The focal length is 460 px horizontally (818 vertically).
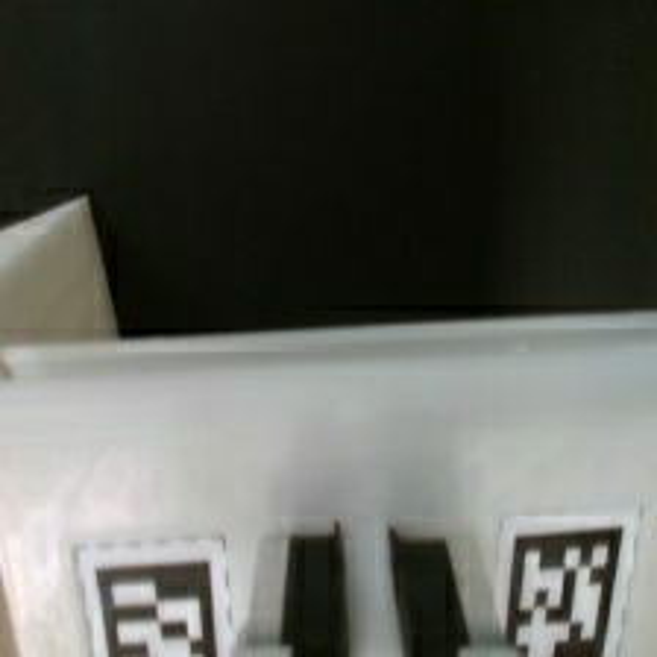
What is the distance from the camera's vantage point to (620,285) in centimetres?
13.9

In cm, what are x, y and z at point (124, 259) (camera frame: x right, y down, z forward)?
(-6.0, -1.0, 13.3)

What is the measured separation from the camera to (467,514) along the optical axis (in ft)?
0.360

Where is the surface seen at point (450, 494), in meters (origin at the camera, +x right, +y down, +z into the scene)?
(0.027, 0.022, 0.108)

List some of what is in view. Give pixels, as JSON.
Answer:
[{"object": "cabinet", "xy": [324, 441]}]

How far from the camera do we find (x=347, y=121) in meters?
0.127

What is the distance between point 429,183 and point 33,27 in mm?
108

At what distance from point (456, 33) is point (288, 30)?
44 millimetres

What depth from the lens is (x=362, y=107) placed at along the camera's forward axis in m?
0.127

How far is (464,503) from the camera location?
10.9 centimetres

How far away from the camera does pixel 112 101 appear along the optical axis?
0.408 feet

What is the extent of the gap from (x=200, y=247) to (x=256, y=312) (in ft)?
0.062

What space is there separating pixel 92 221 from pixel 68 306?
1.5 cm

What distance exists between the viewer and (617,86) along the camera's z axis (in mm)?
128

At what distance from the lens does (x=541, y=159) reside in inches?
5.16
